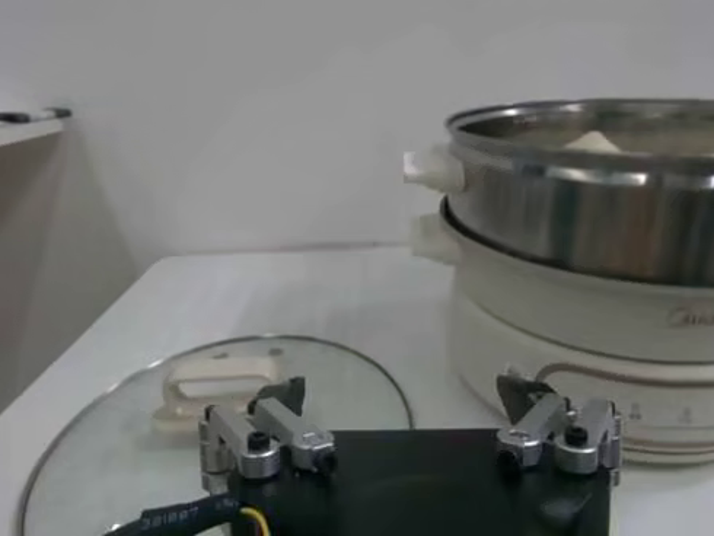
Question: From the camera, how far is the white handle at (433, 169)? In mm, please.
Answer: 353 mm

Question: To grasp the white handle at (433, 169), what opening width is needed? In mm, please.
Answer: 44 mm

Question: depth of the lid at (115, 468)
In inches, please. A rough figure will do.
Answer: 14 in

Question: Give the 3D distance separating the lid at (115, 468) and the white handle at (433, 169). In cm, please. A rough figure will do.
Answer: 32 cm

